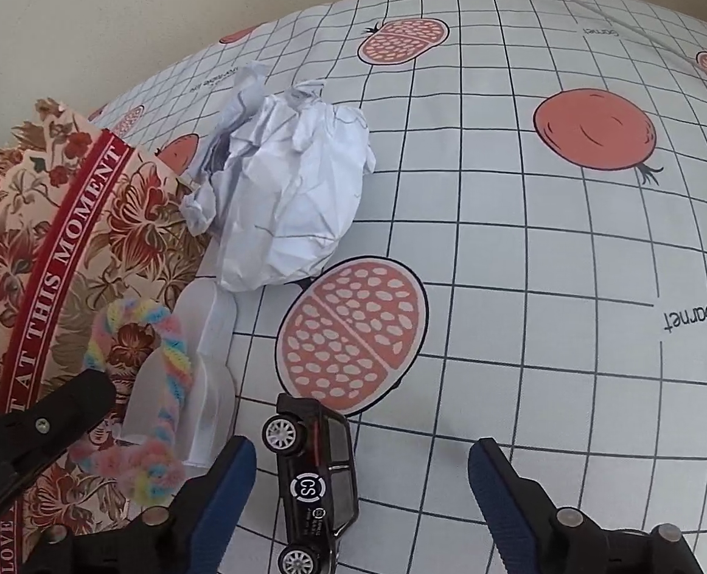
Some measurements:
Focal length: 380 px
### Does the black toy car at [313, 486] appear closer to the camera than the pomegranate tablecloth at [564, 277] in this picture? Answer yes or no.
yes

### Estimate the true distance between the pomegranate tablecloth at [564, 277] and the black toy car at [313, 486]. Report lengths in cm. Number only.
11.9

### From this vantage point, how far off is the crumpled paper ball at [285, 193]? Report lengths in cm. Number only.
12.1

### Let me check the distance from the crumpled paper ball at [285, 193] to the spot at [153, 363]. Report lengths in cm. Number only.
10.3

